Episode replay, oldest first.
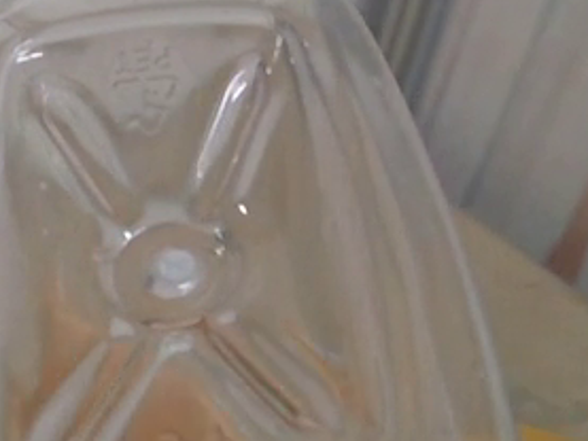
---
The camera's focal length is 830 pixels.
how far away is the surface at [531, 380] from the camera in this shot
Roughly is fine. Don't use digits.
Twenty-eight inches.

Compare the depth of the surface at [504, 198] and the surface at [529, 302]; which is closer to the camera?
The surface at [529, 302].

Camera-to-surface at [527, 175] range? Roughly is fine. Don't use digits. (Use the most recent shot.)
Thirty-four inches.

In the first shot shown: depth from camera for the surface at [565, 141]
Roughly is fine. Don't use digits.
Thirty-three inches.

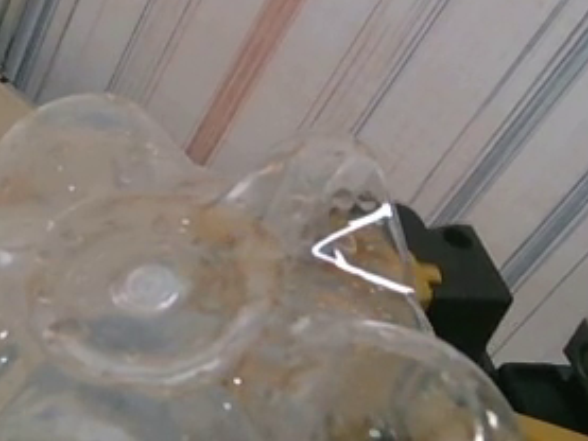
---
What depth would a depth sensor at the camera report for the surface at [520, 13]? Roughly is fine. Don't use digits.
Twenty-six inches.

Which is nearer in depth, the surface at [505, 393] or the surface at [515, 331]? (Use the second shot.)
The surface at [505, 393].

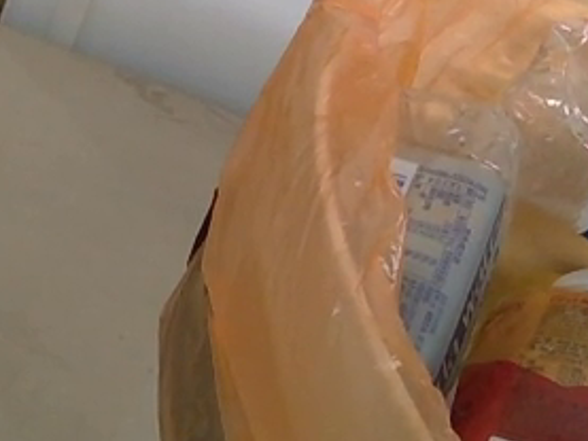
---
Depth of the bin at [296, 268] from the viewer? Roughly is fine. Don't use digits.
Six inches.

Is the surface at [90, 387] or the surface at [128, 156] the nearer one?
The surface at [90, 387].

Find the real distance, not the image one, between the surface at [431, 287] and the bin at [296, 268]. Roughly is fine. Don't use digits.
Three inches.

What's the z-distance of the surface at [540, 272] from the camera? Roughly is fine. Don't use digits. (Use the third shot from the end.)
Thirty-two inches.

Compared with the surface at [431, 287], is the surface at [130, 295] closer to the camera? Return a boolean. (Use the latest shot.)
False

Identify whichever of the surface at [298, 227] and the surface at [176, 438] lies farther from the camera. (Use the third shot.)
The surface at [176, 438].

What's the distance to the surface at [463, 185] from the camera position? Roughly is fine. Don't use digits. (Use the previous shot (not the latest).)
Twenty-nine inches.

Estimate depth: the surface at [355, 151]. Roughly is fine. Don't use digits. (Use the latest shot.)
Six inches.

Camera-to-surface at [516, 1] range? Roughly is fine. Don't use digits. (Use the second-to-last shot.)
Twenty-six inches.

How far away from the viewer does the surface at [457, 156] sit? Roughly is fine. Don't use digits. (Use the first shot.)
Thirty-six inches.

